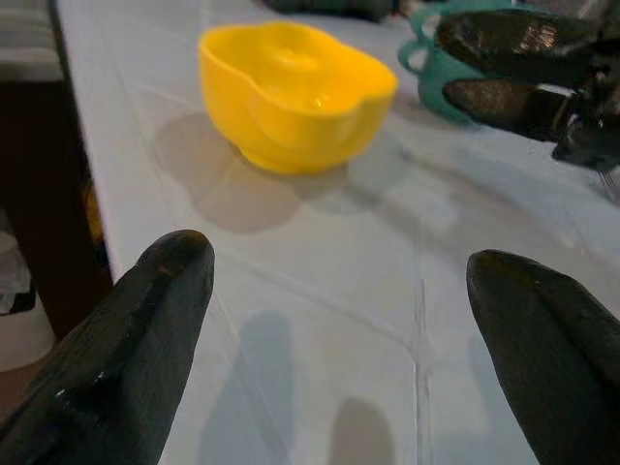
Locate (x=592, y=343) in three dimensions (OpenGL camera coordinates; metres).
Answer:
(0.044, -0.018, -0.062)

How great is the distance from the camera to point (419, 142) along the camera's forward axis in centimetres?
29.7

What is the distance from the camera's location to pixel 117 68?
286 mm

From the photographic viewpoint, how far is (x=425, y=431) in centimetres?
12.7

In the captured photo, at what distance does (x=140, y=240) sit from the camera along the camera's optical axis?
165 mm

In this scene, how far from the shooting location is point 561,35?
17.2cm

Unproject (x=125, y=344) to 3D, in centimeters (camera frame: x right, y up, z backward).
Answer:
(-2.9, -1.7, -5.9)

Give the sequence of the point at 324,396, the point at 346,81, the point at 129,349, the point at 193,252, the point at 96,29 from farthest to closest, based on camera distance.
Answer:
the point at 96,29, the point at 346,81, the point at 324,396, the point at 193,252, the point at 129,349

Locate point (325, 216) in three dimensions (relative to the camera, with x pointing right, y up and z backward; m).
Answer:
(0.006, 0.008, -0.204)

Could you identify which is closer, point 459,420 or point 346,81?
point 459,420

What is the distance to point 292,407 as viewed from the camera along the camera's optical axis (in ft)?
0.409

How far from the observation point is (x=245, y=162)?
0.229 meters

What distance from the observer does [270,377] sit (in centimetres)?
13.0

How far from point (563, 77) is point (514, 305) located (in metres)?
0.152

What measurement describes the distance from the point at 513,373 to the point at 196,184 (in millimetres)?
167

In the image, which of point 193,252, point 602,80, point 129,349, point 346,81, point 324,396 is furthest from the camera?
point 346,81

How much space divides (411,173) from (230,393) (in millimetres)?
184

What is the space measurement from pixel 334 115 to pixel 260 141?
0.046 metres

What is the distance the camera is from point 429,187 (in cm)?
24.9

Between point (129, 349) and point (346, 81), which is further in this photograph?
point (346, 81)

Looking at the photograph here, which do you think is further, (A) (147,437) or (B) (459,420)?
(B) (459,420)

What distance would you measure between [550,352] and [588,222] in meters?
0.237

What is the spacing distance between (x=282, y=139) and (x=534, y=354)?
13.7cm
